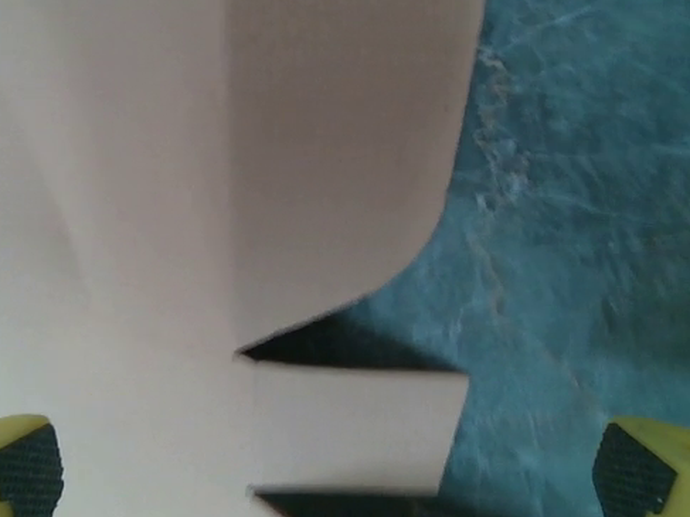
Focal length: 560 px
* **the surface at (536, 459) depth value:** 122 mm.
* **distance the surface at (551, 279) to the surface at (254, 452):** 84 mm.
* **depth to the surface at (95, 41):** 99 mm.
* **the surface at (342, 336) farther than the surface at (615, 442) by:** 34 mm.
